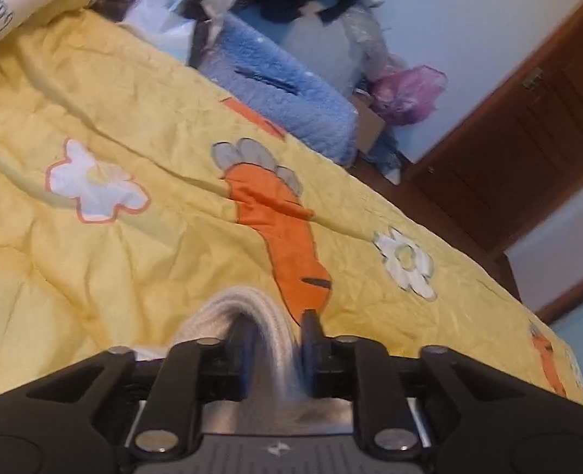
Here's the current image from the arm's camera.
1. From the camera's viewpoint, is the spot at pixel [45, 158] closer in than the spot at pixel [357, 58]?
Yes
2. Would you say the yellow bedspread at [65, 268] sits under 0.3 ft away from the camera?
No
